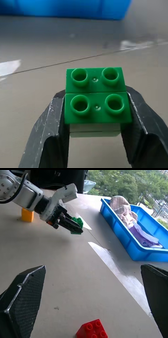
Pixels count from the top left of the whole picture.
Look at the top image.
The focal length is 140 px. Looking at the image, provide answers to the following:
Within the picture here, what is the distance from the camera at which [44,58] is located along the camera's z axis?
18.2cm

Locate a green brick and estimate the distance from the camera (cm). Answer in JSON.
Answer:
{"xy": [96, 97], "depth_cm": 7.3}

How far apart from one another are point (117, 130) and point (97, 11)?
0.669 feet

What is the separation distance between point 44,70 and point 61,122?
0.401ft

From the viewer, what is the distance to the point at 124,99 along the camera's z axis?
0.238ft

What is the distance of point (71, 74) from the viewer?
0.077m

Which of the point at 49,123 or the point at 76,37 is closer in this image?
the point at 49,123

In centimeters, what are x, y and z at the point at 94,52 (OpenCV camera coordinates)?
(1.5, -4.5, 19.9)

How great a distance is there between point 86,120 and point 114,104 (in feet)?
0.057

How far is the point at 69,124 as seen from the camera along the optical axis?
0.220 feet

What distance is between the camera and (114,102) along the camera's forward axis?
0.072m

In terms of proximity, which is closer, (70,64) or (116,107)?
(116,107)

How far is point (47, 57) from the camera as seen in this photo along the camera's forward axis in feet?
0.604

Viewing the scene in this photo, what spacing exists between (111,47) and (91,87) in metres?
0.151

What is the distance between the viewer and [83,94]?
74 mm

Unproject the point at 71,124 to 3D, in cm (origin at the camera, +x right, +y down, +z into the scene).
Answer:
(-0.6, 2.0, 6.8)

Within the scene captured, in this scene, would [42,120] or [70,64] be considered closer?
[42,120]

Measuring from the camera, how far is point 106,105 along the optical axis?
0.067 metres
